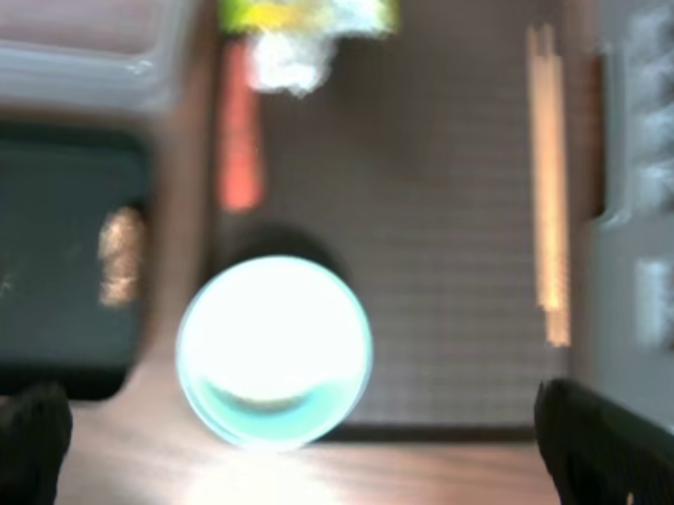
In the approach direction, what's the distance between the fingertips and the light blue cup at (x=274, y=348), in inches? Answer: 8.4 in
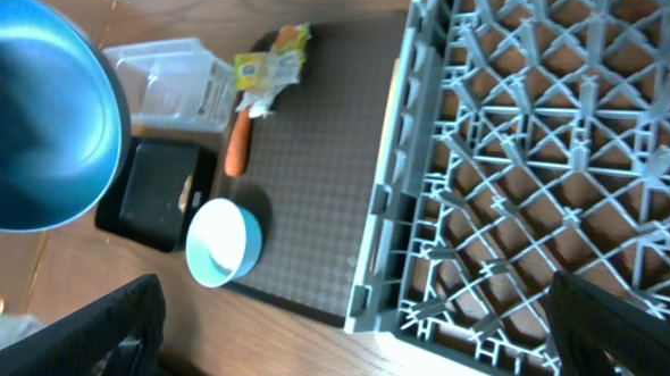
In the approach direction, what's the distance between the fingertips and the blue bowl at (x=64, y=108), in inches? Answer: 9.4 in
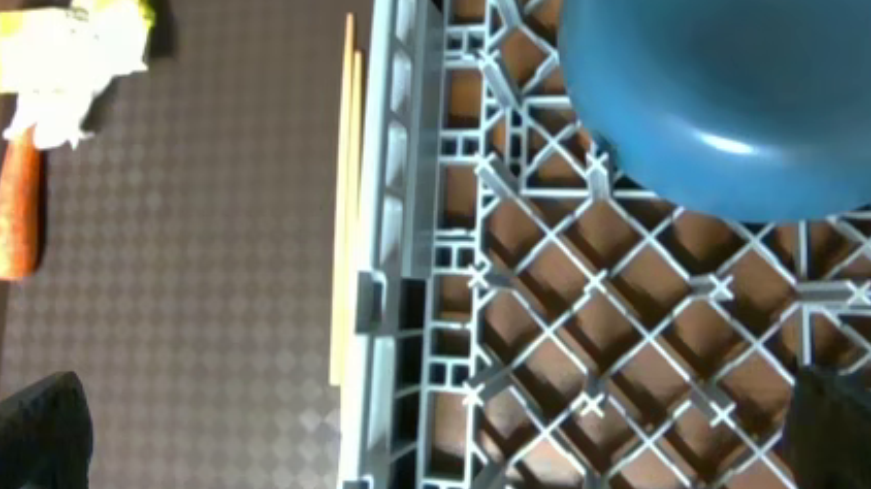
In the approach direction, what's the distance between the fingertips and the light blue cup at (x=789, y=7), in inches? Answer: 8.3 in
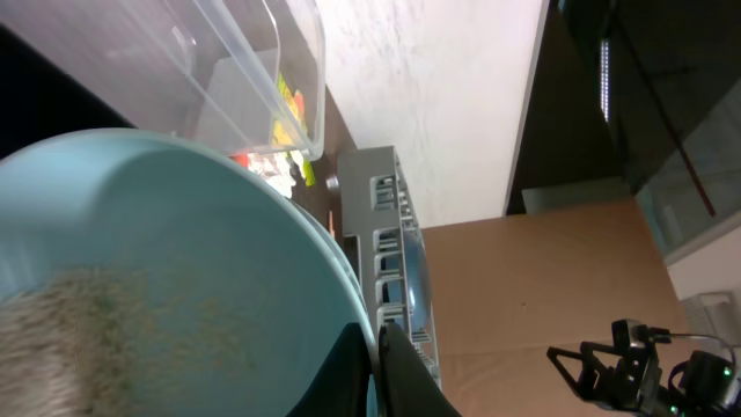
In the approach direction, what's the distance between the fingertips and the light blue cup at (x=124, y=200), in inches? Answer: 1.4 in
